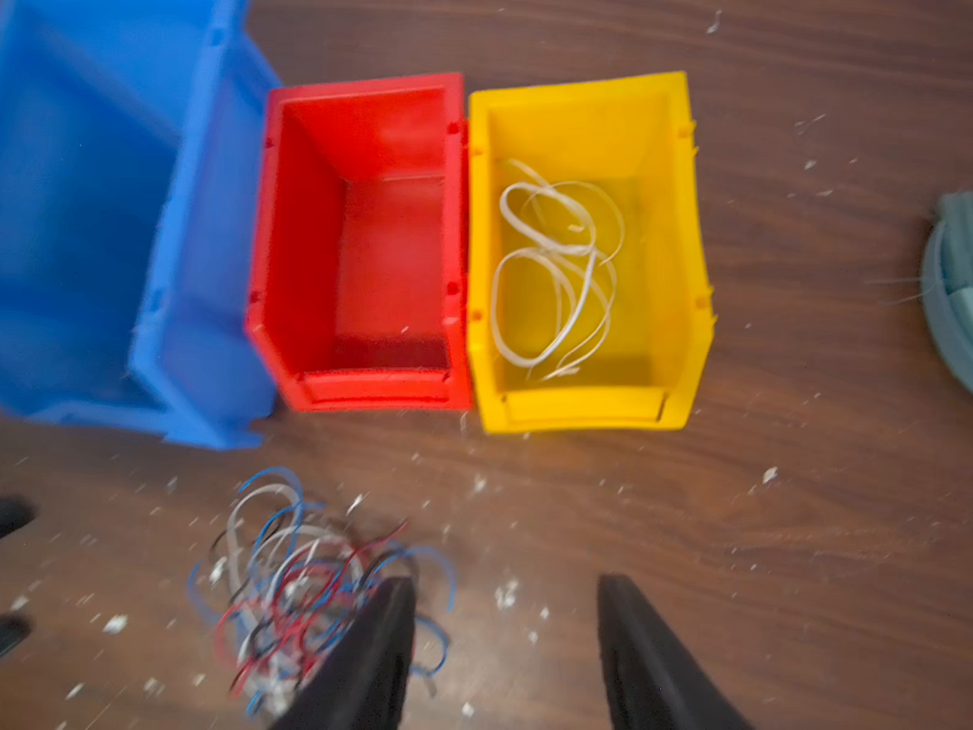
Prompt: Hey, is the hand aimed at the yellow bin located at 675,253 to within about 5.1 cm?
A. No
B. Yes
Response: A

Prompt: From where this photo was taken, how far away is the yellow bin located at 675,253?
A. 45 cm
B. 24 cm
Response: B

